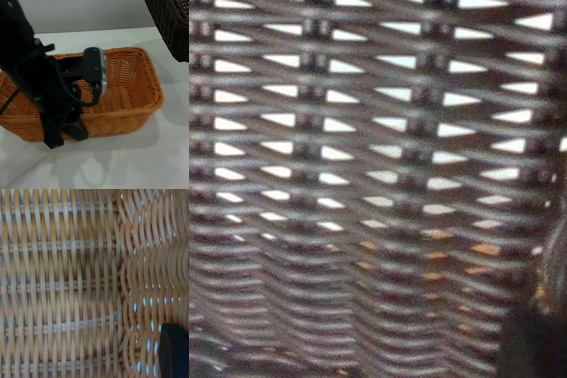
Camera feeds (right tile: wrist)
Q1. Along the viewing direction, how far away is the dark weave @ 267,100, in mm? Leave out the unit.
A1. 169

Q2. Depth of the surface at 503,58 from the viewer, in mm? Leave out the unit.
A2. 155

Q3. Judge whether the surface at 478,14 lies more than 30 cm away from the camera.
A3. No.

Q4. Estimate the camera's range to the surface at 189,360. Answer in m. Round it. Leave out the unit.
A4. 0.21

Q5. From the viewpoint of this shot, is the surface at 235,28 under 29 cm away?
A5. Yes.

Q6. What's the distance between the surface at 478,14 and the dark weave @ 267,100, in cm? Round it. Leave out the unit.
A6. 5

